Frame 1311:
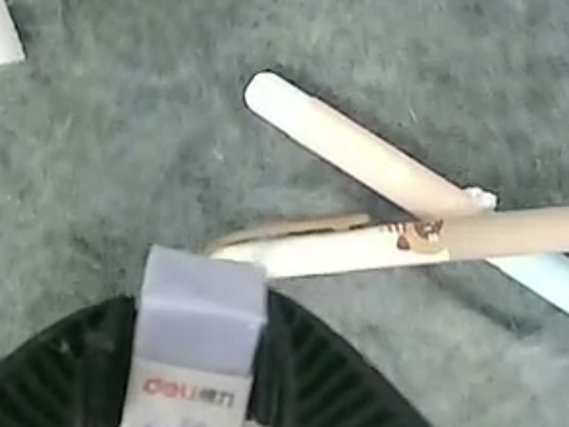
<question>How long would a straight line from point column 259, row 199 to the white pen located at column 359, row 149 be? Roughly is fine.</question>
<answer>31 mm.</answer>
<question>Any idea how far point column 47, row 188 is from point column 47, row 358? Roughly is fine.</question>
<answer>131 mm.</answer>
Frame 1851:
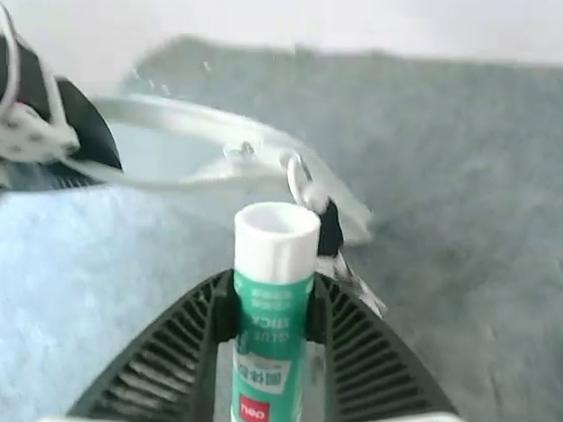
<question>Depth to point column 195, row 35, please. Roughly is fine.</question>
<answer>665 mm.</answer>
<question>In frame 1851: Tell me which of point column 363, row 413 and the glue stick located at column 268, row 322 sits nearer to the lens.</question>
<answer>Point column 363, row 413.</answer>
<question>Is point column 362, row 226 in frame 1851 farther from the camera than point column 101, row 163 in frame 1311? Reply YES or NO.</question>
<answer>YES.</answer>
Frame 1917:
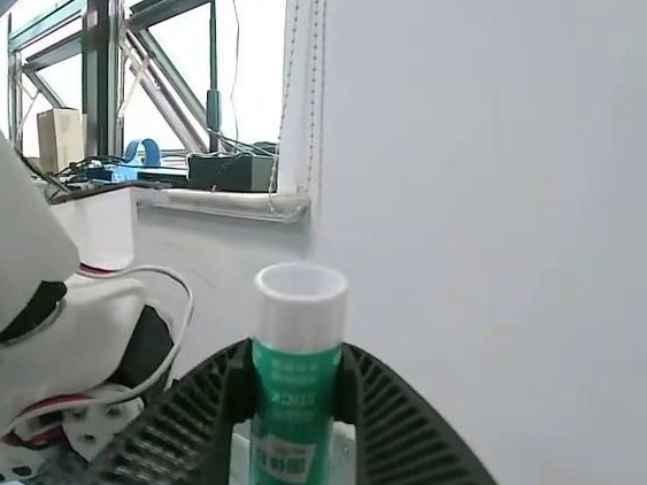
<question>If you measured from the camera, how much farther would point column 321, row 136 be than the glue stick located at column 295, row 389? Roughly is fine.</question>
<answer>453 mm.</answer>
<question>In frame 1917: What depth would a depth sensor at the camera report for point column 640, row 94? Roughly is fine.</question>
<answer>356 mm.</answer>
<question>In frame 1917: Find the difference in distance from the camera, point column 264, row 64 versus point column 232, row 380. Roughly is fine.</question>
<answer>810 mm.</answer>
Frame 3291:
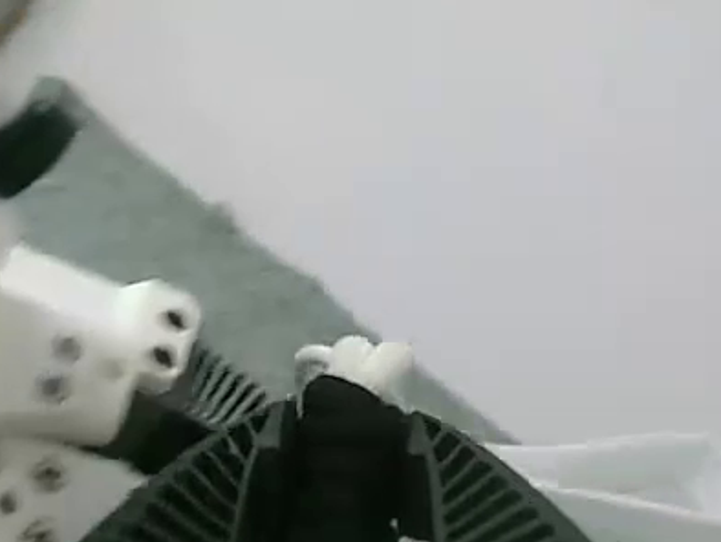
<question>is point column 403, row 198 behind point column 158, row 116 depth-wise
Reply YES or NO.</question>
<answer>NO.</answer>
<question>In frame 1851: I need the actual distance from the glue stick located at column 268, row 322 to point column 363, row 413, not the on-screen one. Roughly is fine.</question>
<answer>41 mm.</answer>
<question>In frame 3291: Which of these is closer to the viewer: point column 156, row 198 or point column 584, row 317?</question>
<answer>Point column 584, row 317.</answer>
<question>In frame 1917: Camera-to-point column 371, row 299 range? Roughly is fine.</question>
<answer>523 mm.</answer>
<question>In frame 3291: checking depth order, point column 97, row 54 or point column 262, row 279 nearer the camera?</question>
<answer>Point column 262, row 279.</answer>
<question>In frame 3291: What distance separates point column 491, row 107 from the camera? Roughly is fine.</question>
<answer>568 mm.</answer>
